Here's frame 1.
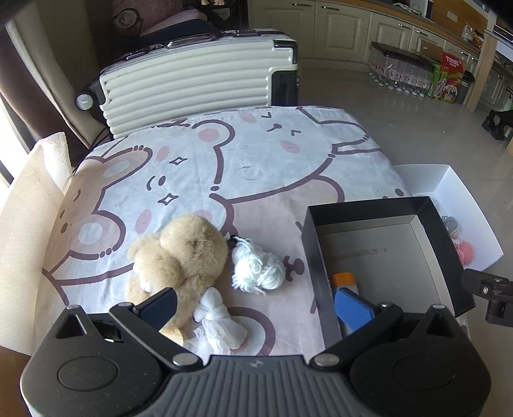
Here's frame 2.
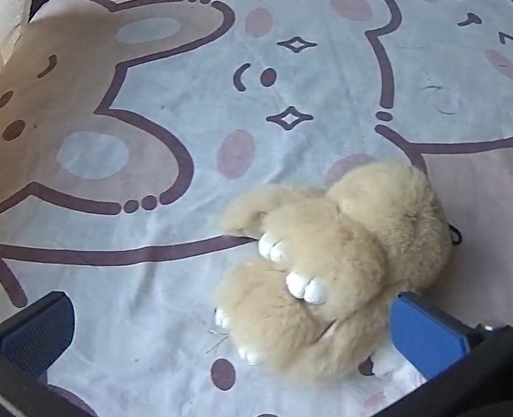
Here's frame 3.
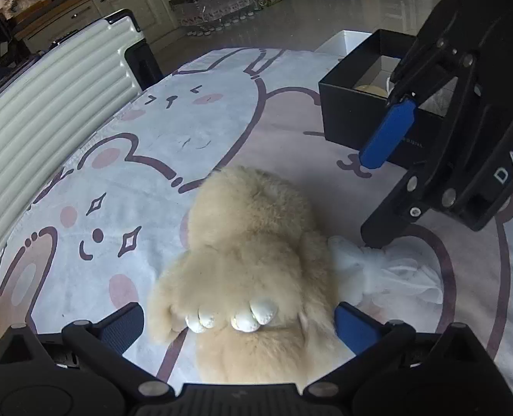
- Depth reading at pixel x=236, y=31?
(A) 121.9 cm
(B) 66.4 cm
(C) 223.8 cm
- A
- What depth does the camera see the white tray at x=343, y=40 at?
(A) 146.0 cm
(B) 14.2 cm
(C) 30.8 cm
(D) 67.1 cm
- D
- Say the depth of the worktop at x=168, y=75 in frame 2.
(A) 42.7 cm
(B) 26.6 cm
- A
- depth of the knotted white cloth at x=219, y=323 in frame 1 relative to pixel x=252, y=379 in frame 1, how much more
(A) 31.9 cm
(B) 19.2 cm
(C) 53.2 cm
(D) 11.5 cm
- B
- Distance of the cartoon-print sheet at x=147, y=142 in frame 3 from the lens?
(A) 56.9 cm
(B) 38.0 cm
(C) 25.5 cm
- B
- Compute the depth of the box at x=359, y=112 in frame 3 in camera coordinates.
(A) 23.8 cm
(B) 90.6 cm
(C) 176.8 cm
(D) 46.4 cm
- A
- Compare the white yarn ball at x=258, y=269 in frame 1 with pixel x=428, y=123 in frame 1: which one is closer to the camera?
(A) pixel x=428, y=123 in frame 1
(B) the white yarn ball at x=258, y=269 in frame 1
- B
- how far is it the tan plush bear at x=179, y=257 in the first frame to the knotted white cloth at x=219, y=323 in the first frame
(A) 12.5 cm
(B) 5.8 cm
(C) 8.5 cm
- C
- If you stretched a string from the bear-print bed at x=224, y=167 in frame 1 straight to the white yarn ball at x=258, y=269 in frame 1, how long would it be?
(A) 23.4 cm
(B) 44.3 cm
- A
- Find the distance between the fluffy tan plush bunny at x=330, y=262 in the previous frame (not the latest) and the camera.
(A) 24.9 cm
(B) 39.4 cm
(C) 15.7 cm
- A
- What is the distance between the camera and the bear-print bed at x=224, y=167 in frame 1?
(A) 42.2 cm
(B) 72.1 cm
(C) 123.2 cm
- A
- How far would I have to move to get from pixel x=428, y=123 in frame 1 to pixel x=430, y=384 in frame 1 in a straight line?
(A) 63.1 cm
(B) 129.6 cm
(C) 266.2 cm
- B
